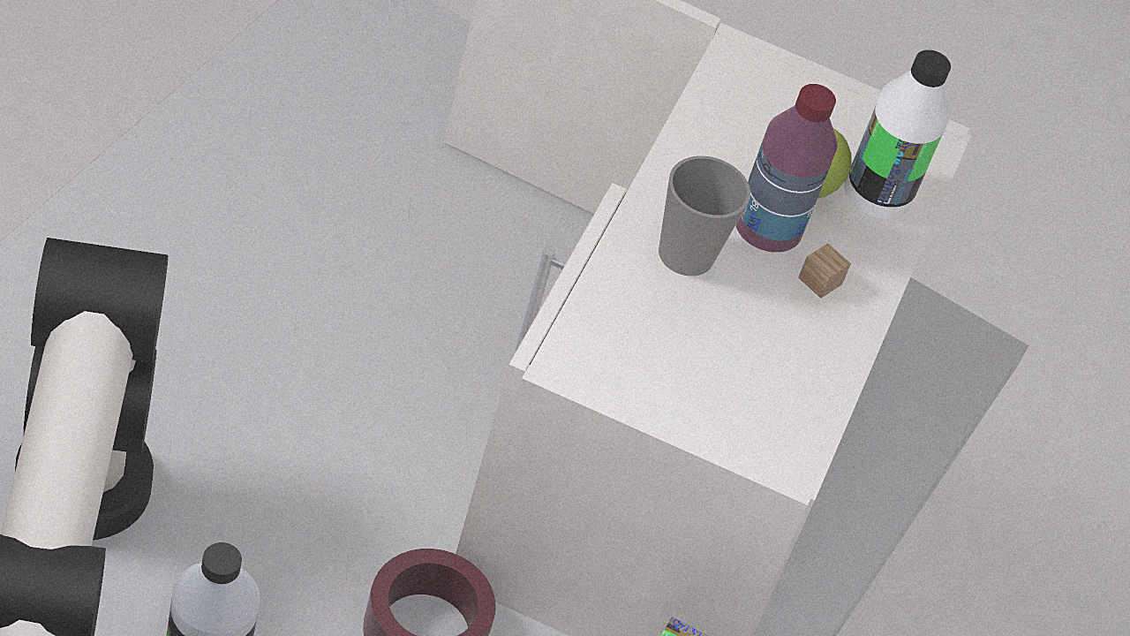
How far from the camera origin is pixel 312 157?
2.478 m

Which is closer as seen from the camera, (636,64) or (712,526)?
(712,526)

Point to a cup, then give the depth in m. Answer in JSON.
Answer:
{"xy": [700, 213], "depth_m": 2.005}

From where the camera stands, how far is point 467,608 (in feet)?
7.075

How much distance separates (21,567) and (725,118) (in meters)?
0.729

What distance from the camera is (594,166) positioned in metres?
2.455

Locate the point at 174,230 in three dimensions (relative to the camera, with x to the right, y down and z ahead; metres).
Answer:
(-0.368, -0.083, 2.385)

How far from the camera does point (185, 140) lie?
8.073 ft

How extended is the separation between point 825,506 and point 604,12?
49.6 centimetres

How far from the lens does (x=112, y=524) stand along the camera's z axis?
7.007ft

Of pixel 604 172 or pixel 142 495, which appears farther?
pixel 604 172

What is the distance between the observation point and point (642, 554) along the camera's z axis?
2063 mm

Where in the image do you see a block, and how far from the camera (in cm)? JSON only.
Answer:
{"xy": [824, 270], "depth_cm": 206.9}

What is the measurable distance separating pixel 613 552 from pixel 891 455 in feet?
1.337

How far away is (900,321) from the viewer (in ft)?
8.166

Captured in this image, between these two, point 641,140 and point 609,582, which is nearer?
point 609,582

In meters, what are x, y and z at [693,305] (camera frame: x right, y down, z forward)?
(0.104, -0.010, 2.054)

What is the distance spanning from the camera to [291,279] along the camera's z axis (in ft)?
7.787

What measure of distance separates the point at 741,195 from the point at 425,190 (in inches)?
20.46
